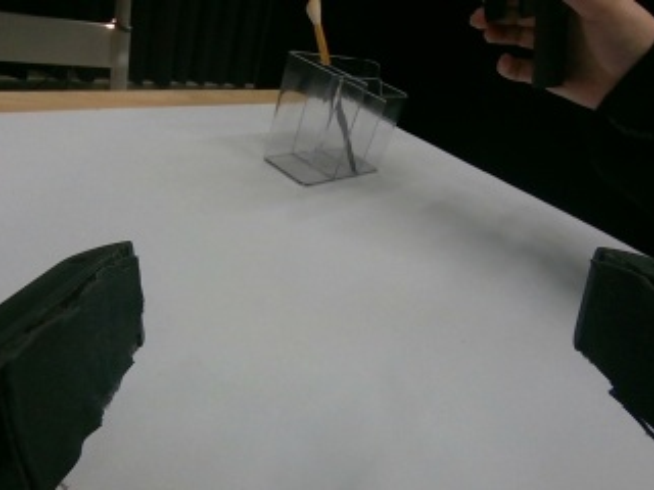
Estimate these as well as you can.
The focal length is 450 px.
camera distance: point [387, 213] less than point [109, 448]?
no
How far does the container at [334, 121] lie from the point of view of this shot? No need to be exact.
From where the picture was taken, the container at [334, 121] is about 38 cm away.
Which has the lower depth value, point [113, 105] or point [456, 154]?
Between point [113, 105] and point [456, 154], the one that comes first in depth is point [113, 105].
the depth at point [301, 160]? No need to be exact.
Relative to the camera, point [301, 160] sits at a depth of 41 cm.
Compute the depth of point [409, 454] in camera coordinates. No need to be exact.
The estimated depth of point [409, 454] from the camera is 20 cm.
